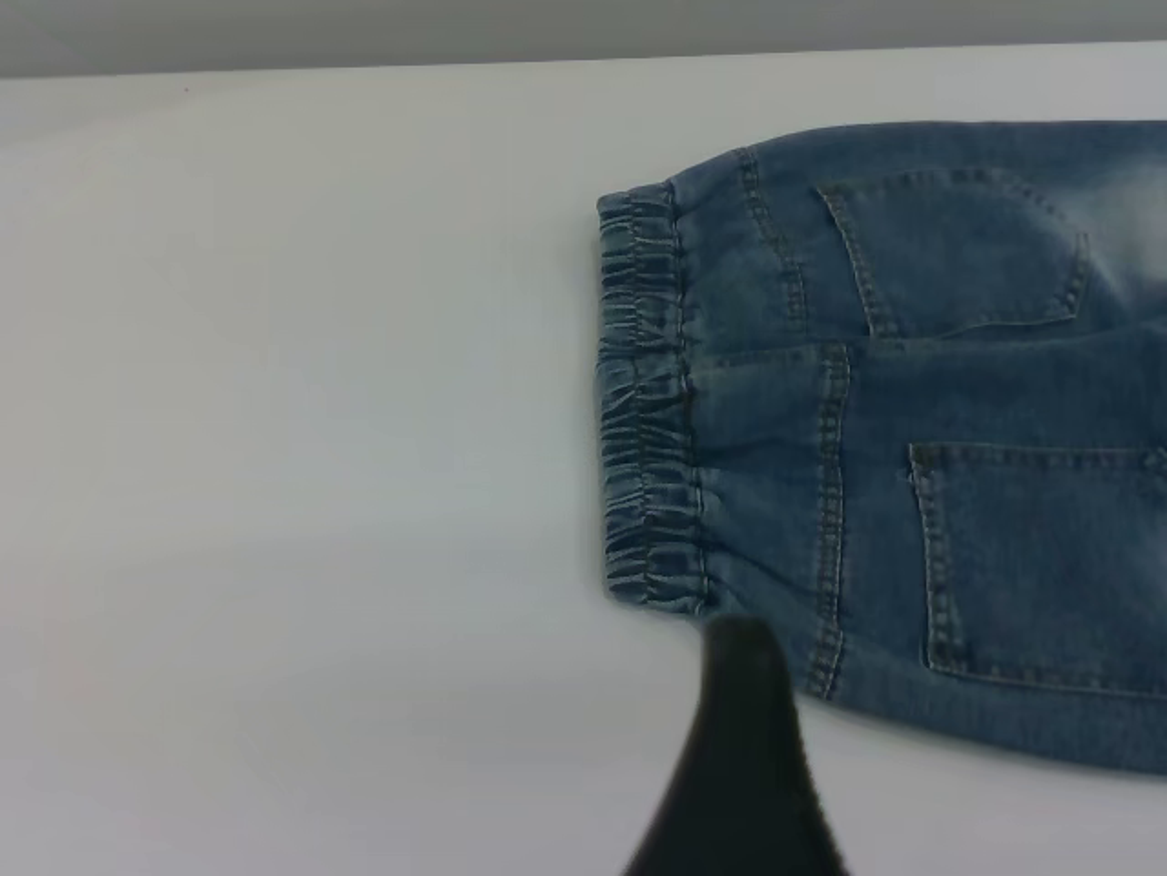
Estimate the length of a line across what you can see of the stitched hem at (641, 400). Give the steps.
Physical size ≈ 4.4 cm
Endpoints: (599, 404), (692, 397)
Size in the image = √((692 - 599)² + (404 - 397)²) = 93 px
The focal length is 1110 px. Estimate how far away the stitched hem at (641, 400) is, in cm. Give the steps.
Distance from the camera = focal length · physical size / size in the image = 1110 · 4.4 / 93 = 52.5 cm
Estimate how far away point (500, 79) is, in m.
0.71
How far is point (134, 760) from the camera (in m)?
0.45
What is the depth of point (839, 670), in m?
0.46
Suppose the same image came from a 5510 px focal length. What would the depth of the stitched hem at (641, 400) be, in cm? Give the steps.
Distance from the camera = focal length · physical size / size in the image = 5510 · 4.4 / 93 = 260.7 cm
